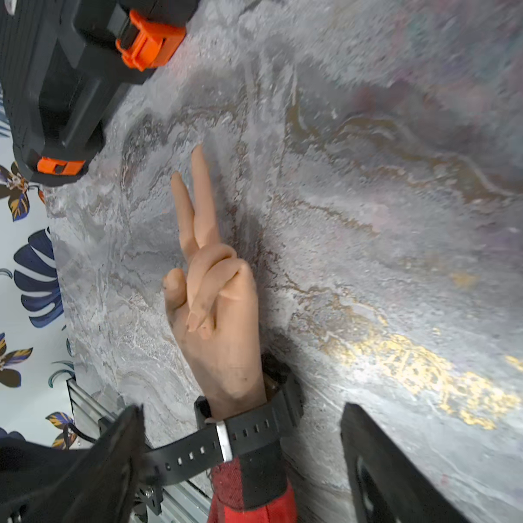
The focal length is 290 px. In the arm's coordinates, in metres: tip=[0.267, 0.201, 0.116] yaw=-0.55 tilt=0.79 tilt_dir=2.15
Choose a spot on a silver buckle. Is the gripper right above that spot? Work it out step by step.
Silver buckle: at (224, 442)
Going straight down, the gripper lands at: (371, 325)
Gap right in the picture ~ -0.062 m
Gap up in the picture ~ -0.072 m
Picture right, in the arm's axes = (cos(yaw), sin(yaw)) = (cos(-0.55), sin(-0.55)) = (0.853, -0.523)
Picture up, in the arm's axes = (-sin(yaw), cos(yaw)) = (0.523, 0.853)
Move = gap right * picture right + gap up * picture up = -0.062 * (0.853, -0.523) + (-0.072) * (0.523, 0.853) = (-0.091, -0.029) m
Target = tip + move = (0.267, 0.201) + (-0.091, -0.029) = (0.176, 0.172) m
Distance to move = sqrt((-0.091)**2 + (-0.029)**2) = 0.096 m
Lined up (within 0.02 m)? 0.096 >= 0.02, so no
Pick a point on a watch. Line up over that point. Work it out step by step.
Watch: at (260, 431)
Going straight down, the gripper lands at: (371, 325)
Gap right in the picture ~ -0.048 m
Gap up in the picture ~ -0.067 m
Picture right, in the arm's axes = (cos(yaw), sin(yaw)) = (cos(-0.55), sin(-0.55)) = (0.853, -0.523)
Picture up, in the arm's axes = (-sin(yaw), cos(yaw)) = (0.523, 0.853)
Move = gap right * picture right + gap up * picture up = -0.048 * (0.853, -0.523) + (-0.067) * (0.523, 0.853) = (-0.076, -0.032) m
Target = tip + move = (0.267, 0.201) + (-0.076, -0.032) = (0.191, 0.169) m
Distance to move = sqrt((-0.076)**2 + (-0.032)**2) = 0.082 m
Lined up to begin with (within 0.02 m)? 0.082 >= 0.02, so no
